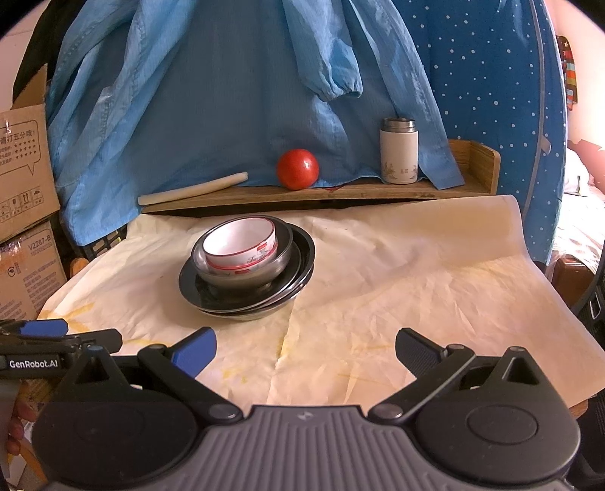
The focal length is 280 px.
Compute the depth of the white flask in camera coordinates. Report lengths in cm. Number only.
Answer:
39.6
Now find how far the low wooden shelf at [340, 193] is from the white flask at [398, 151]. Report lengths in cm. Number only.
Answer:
11.4
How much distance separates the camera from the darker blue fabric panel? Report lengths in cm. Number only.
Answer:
32.8
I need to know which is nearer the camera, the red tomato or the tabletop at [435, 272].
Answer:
tabletop
